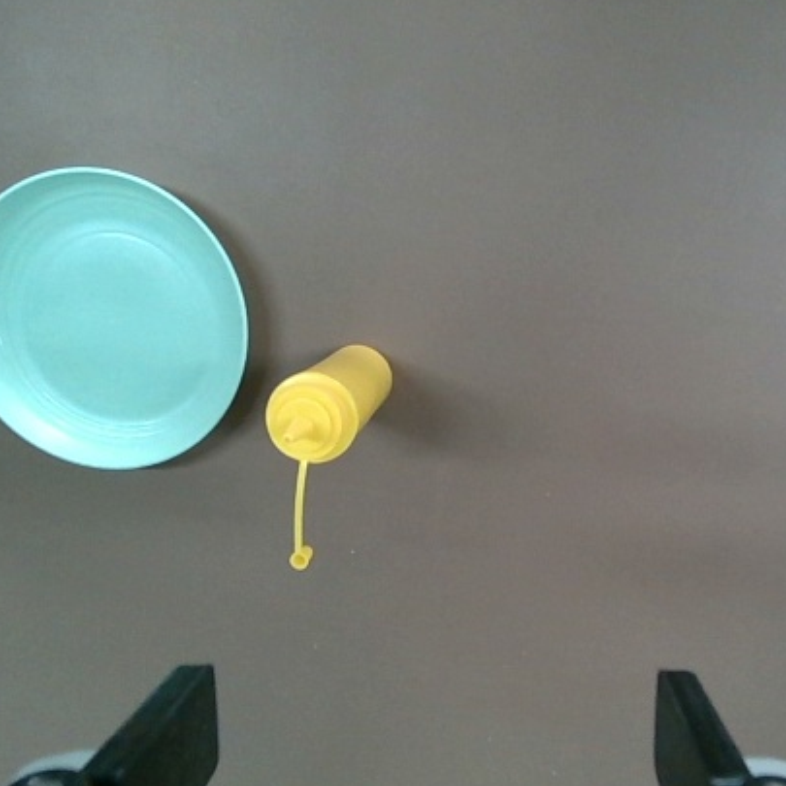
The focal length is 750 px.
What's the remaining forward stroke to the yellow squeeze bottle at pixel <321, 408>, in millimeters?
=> 213mm
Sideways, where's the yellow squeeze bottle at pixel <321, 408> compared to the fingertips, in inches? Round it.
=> Left: 3in
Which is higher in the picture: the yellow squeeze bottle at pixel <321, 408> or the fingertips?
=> The yellow squeeze bottle at pixel <321, 408>
